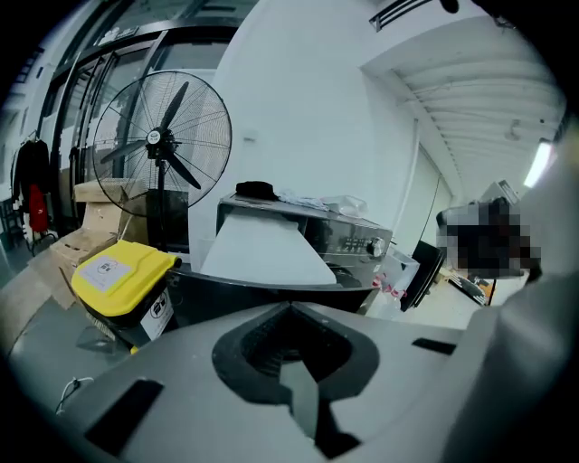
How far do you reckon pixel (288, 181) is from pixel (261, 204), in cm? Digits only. 79.7
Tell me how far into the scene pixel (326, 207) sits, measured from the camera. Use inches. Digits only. 21.1
